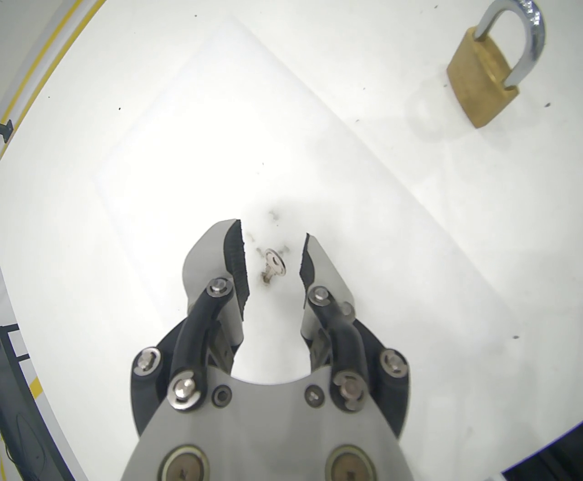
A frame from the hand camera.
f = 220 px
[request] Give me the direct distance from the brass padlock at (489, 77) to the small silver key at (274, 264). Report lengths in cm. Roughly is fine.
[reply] 16
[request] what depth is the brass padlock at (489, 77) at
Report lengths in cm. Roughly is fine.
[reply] 10
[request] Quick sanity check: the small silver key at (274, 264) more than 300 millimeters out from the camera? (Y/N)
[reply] N.
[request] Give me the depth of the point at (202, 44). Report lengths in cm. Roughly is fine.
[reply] 19
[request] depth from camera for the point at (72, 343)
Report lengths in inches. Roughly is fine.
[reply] 9
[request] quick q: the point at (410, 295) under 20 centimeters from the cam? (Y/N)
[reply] Y.
